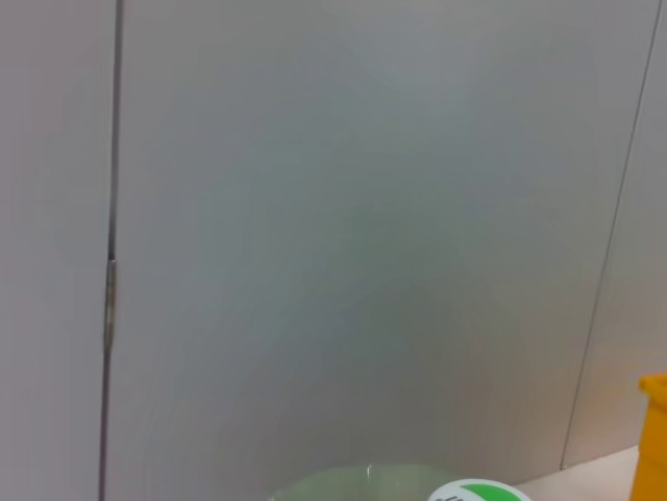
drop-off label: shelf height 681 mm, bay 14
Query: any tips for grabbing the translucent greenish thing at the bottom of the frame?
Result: Move the camera to get its whole shape in view first, then grip it gently in case it's fragile.
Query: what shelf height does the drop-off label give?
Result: The label gives a shelf height of 681 mm.
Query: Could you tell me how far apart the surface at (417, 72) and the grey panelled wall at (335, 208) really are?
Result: Around 9.4 cm
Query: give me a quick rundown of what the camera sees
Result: Most of the view is a plain grey panelled surface with vertical seams and what looks like a hinge on the left. Along the bottom there's a pale translucent greenish rounded object and a white round piece with a green mark, both cut off by the frame. Part of a yellow-orange item shows at the lower right, by a pale surface.
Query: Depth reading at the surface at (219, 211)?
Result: Around 34.1 cm
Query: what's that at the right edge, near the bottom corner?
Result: part of a yellow-orange plastic object
